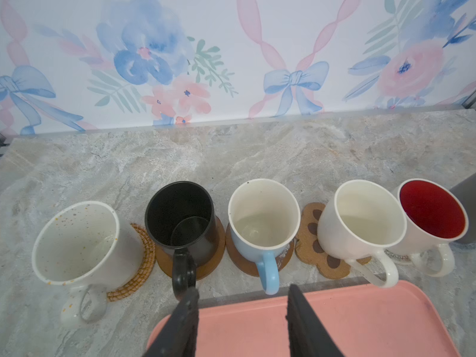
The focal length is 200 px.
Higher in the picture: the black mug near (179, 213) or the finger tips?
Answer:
the black mug near (179, 213)
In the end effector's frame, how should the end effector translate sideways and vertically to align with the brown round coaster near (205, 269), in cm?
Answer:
left 5.1 cm, down 15.1 cm
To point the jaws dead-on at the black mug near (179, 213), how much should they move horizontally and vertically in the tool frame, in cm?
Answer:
left 9.0 cm, down 8.6 cm
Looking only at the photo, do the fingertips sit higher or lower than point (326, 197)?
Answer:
lower
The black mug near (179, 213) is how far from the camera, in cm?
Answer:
about 29.8 cm
